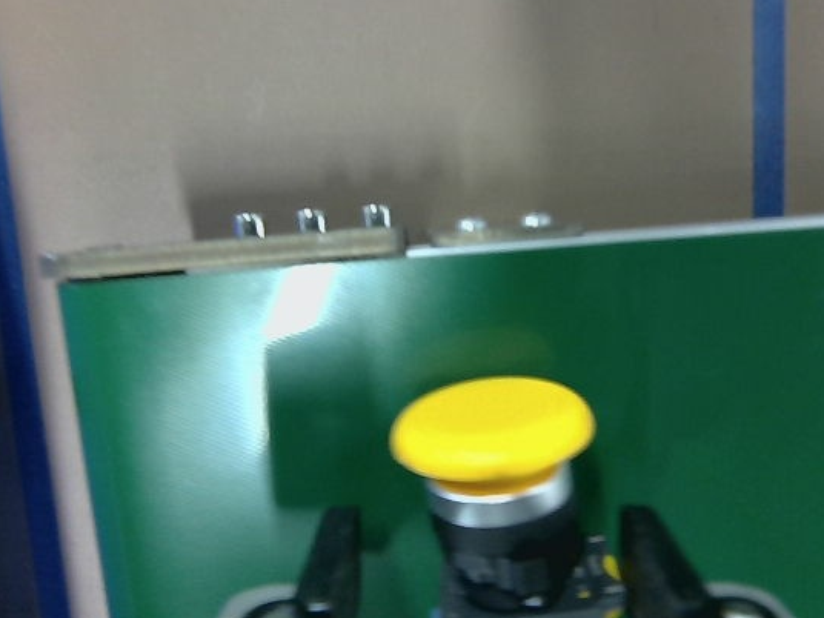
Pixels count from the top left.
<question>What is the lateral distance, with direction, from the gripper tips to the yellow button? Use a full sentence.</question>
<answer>Centering the tool tip on the yellow button calls for a sideways translation of 0.004 m to the left.</answer>
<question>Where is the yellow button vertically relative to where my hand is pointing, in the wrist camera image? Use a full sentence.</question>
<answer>The end-effector-frame vertical offset from the gripper line to the yellow button comes out to 0.034 m up.</answer>
